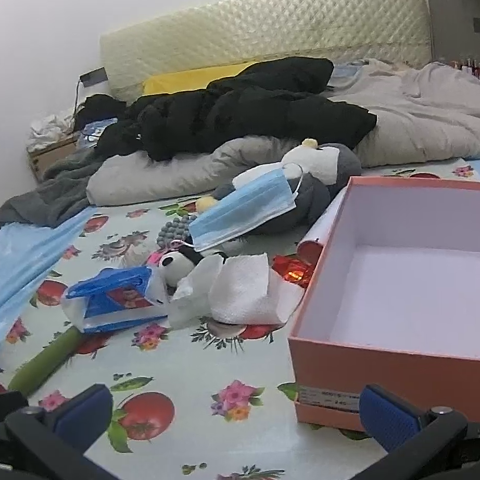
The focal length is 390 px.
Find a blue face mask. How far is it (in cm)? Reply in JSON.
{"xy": [266, 198], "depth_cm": 56.0}
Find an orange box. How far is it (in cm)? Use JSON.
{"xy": [459, 294], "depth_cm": 46.0}
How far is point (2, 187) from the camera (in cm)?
164.0
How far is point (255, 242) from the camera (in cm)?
66.8
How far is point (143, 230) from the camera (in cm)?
78.7
